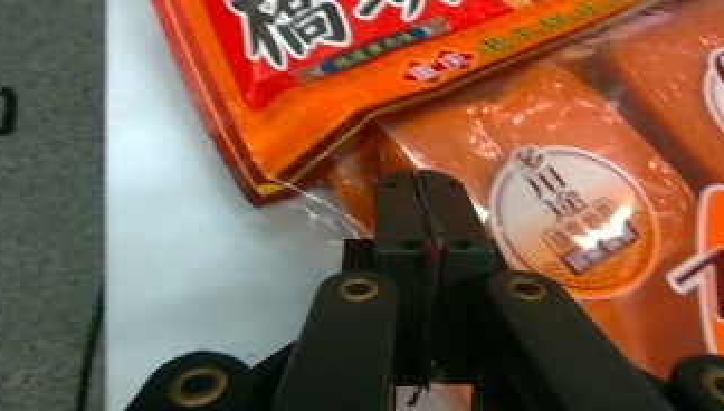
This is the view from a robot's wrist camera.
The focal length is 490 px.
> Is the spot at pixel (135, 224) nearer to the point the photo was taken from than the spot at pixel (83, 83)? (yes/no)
yes
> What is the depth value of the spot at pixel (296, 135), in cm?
about 11.9 cm
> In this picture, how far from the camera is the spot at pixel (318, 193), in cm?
about 11.9 cm
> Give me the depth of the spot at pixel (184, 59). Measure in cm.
about 12.8 cm
